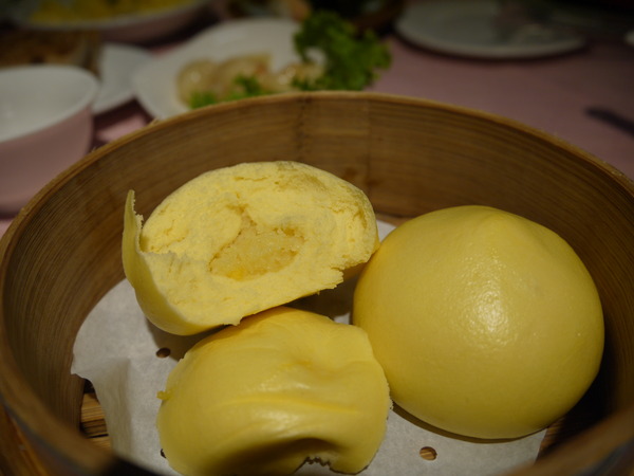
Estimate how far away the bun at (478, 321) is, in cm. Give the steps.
Opposite edges: (352, 321), (604, 321)
Actual size ≈ 7.0 cm
Apparent size = 604 − 352 = 252 px
Focal length ≈ 510 px
Depth = focal length × actual size ÷ apparent size = 510 × 7.0 ÷ 252 = 14.2 cm
